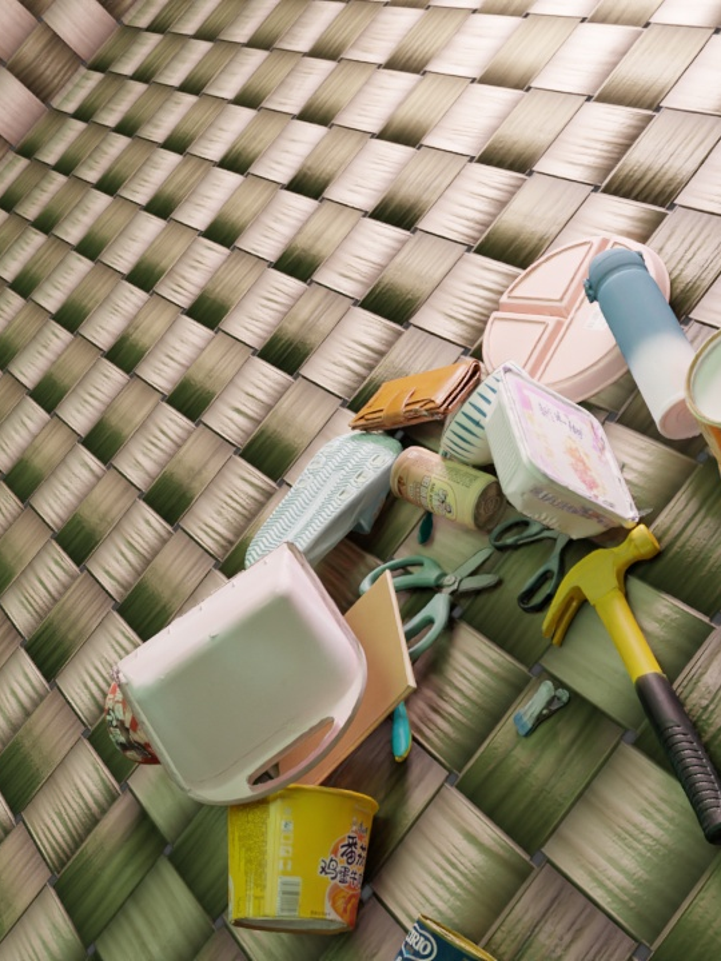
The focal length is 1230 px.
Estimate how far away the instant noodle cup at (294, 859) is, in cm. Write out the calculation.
Edge pixels: (227, 859), (366, 859)
True size ≈ 12.2 cm
Size in pixels = 366 - 227 = 139 px
Depth = focal length * true size / size in pixels = 1230 * 12.2 / 139 = 108.0 cm
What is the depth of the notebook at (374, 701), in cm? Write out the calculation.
Edge pixels: (391, 573), (299, 784)
True size ≈ 22.5 cm
Size in pixels = sqrt((391 - 299)^2 + (784 - 573)^2) = 230 px
Depth = focal length * true size / size in pixels = 1230 * 22.5 / 230 = 120.3 cm
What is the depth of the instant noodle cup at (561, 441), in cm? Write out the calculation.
Edge pixels: (511, 365), (582, 538)
True size ≈ 17.7 cm
Size in pixels = sqrt((582 - 511)^2 + (538 - 365)^2) = 187 px
Depth = focal length * true size / size in pixels = 1230 * 17.7 / 187 = 116.4 cm
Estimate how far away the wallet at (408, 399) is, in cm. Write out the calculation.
Edge pixels: (351, 420), (478, 380)
True size ≈ 15.0 cm
Size in pixels = sqrt((478 - 351)^2 + (420 - 380)^2) = 133 px
Depth = focal length * true size / size in pixels = 1230 * 15.0 / 133 = 138.7 cm
